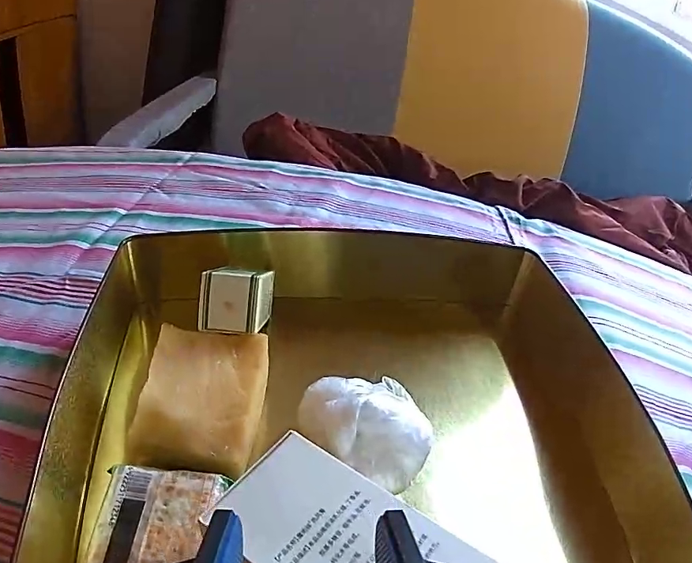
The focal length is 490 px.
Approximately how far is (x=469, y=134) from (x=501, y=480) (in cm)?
87.5

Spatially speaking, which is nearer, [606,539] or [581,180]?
[606,539]

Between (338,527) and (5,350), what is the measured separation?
251 millimetres

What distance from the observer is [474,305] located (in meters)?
0.345

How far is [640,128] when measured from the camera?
3.071 feet

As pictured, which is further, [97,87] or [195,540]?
[97,87]

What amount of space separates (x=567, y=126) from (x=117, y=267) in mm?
984

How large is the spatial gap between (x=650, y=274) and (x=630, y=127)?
64.2cm

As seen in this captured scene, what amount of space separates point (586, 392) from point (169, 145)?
79.6cm

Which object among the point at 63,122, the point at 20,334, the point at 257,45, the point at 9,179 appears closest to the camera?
the point at 20,334

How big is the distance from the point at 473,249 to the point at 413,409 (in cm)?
14.6

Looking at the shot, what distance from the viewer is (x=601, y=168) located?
0.978 m

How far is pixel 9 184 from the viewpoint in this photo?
1.507ft

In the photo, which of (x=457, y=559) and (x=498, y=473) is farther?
(x=498, y=473)

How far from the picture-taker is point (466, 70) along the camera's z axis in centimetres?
92.8

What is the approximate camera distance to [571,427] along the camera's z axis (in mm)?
264

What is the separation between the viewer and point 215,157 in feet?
1.734

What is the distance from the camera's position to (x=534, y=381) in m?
0.297

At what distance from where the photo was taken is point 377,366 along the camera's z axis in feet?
0.938

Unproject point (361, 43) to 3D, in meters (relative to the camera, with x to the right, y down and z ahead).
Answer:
(0.039, -0.499, 0.925)

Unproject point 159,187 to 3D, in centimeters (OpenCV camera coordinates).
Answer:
(-18.2, -10.1, 45.7)

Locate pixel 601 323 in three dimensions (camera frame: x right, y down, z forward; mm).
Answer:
(216, 25, 371)

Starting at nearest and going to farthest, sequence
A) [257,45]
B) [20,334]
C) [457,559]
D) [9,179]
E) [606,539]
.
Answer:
[457,559], [606,539], [20,334], [9,179], [257,45]
